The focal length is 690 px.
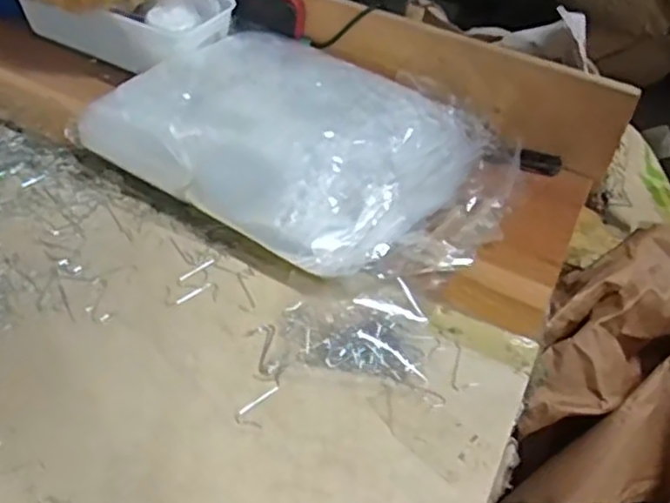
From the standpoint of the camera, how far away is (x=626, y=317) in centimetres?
54.2

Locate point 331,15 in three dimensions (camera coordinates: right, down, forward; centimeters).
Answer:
(-0.3, -20.8, 60.8)

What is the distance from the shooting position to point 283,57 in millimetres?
573

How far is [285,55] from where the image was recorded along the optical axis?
1.893 ft

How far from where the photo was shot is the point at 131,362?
422 mm

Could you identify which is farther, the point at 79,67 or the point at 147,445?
the point at 79,67

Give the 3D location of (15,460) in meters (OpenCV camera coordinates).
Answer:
(-0.171, 0.112, 0.370)

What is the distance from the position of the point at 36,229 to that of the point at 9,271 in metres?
0.043

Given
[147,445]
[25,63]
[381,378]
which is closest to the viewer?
[147,445]

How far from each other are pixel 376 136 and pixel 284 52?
134 mm

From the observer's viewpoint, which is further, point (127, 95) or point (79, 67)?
point (79, 67)

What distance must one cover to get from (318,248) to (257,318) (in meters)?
0.061

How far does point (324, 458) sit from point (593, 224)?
0.442 m

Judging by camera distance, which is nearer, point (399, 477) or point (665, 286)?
point (399, 477)

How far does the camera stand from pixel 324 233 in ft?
1.526

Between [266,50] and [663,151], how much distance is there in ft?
1.658

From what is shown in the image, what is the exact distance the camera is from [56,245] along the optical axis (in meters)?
0.481

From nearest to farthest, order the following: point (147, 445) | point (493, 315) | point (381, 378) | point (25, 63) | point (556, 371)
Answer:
point (147, 445), point (381, 378), point (493, 315), point (556, 371), point (25, 63)

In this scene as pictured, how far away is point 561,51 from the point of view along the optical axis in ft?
3.278

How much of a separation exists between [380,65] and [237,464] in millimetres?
376

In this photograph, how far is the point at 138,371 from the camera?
418 millimetres

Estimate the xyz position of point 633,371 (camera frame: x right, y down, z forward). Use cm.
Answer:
(24.5, 9.8, 56.8)

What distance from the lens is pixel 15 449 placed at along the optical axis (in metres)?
0.374
